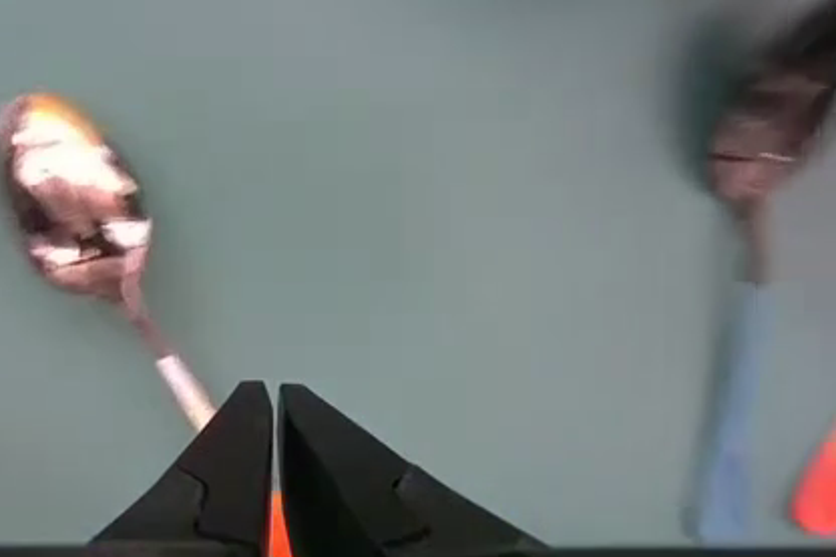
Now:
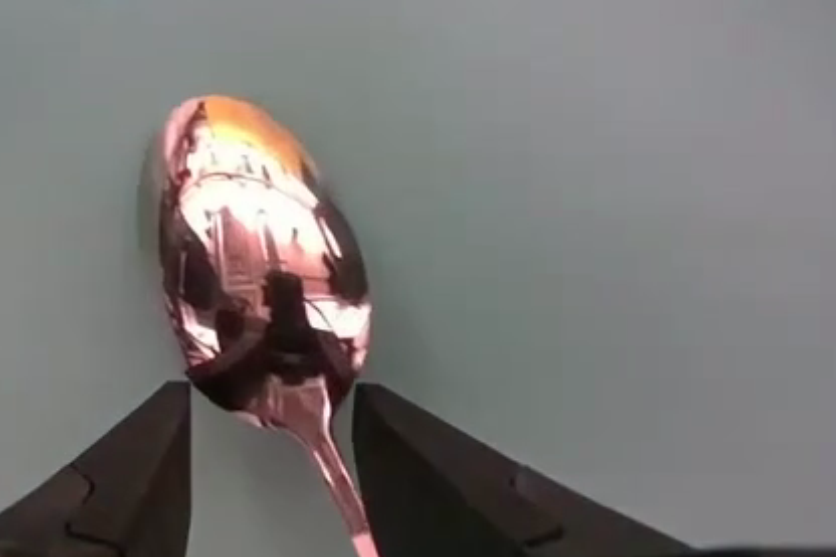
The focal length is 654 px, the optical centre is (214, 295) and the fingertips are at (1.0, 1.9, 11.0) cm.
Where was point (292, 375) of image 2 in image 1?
[99, 258]
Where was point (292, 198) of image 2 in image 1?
[92, 158]
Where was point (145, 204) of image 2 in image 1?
out of view
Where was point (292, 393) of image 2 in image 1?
[97, 266]
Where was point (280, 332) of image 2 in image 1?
[94, 241]
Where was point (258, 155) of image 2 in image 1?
[66, 132]
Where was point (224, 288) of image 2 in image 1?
[54, 219]
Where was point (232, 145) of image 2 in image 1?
[47, 126]
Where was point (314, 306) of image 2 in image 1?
[115, 225]
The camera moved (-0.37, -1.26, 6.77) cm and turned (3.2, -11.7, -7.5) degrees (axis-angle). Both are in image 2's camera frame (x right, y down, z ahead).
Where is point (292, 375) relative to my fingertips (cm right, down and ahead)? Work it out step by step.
Match in image 1: (99, 258)
Lens distortion: small
Without the rotation = (99, 258) rotated by (-3.2, 11.7, 7.5) degrees = (237, 289)
Disparity in y = 289 - 375 = -86 px
Pixels from centre = 289 - 295 = -6 px
Depth = (focal length × move down - pixels from centre × move ahead) / disparity = (654 × (-1.26) - (-6) × 6.77) / (-86) = (-824.04 - (-40.62)) / (-86) = -783.42 / (-86) = 9.1 cm
Right of the camera = (x - centre x) × depth / focal length = (292 - 214) × 9.1 / 654 = 1.1 cm
Down from the camera = (y - centre y) × depth / focal length = (375 - 295) × 9.1 / 654 = 1.1 cm
Offset = (right, down, depth) - fingertips = (1.1, 1.1, 9.1) - (1.0, 1.9, 11.0) = (0.1, -0.8, -1.9) cm
Between the fingers? maybe
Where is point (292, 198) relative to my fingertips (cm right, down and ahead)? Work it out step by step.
Match in image 1: (92, 158)
Lens distortion: small
Without the rotation = (92, 158) rotated by (-3.2, 11.7, 7.5) degrees = (243, 192)
Disparity in x = 243 - 292 = -49 px
Pixels from centre = 243 - 214 = 29 px
Depth = (focal length × move right - pixels from centre × move ahead) / disparity = (654 × (-0.37) - 29 × 6.77) / (-49) = (-241.98 - 196.33) / (-49) = -438.31 / (-49) = 8.9 cm
Right of the camera = (x - centre x) × depth / focal length = (292 - 214) × 8.9 / 654 = 1.1 cm
Down from the camera = (y - centre y) × depth / focal length = (198 - 295) × 8.9 / 654 = -1.3 cm
Offset = (right, down, depth) - fingertips = (1.1, -1.3, 8.9) - (1.0, 1.9, 11.0) = (0.1, -3.2, -2.1) cm
Between the fingers? no
